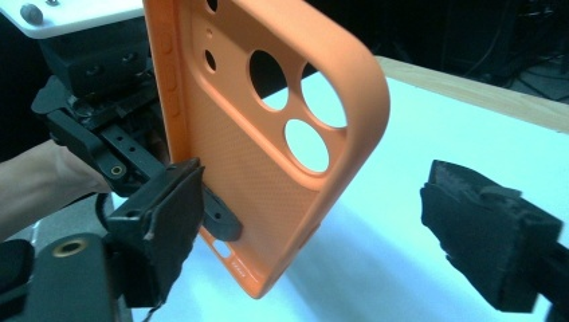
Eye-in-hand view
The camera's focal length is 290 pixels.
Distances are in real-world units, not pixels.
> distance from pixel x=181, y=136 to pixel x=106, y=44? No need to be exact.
Roughly 6 cm.
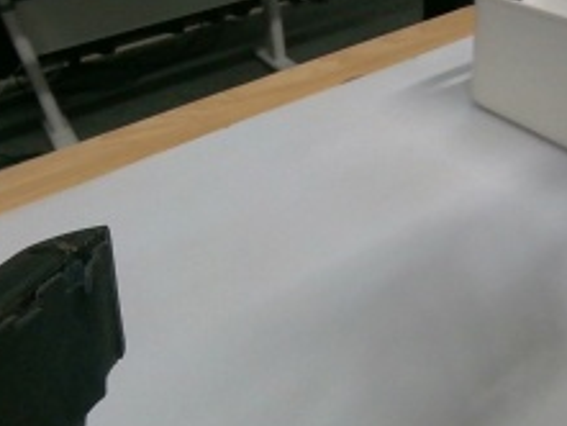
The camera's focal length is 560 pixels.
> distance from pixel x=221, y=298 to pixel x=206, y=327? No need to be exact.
Roughly 2 cm.
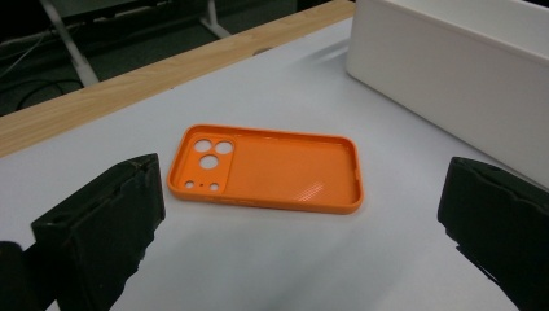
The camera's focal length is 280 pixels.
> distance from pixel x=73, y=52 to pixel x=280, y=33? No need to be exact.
Roughly 134 cm.
